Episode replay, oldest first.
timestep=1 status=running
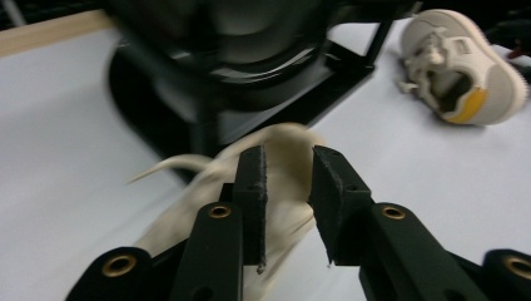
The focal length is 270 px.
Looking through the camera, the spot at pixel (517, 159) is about 27 cm away.
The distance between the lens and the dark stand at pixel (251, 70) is 13 cm.
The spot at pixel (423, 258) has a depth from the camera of 6 cm.
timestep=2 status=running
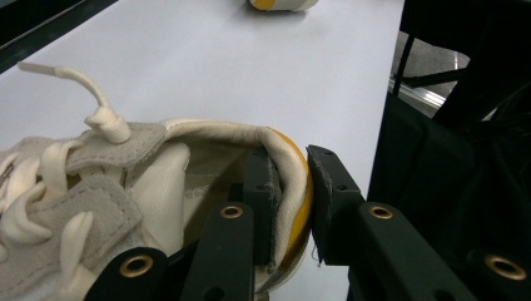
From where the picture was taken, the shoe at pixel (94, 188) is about 8 cm away.
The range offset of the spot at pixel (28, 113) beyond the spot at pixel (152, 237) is 7 cm.
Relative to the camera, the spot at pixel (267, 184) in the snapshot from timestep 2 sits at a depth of 8 cm.
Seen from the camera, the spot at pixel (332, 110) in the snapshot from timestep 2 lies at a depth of 21 cm.
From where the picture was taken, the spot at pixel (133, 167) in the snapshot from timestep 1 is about 21 cm away.
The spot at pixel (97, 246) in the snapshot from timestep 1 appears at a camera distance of 17 cm.
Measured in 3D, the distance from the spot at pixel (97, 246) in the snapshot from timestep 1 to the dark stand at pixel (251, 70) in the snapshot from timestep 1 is 15 cm.
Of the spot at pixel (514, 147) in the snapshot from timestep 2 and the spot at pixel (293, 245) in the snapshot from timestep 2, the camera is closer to the spot at pixel (293, 245) in the snapshot from timestep 2.
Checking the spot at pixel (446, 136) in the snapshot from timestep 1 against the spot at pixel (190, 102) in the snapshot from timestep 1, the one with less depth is the spot at pixel (190, 102) in the snapshot from timestep 1.
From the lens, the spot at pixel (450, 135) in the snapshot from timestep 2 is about 33 cm away.
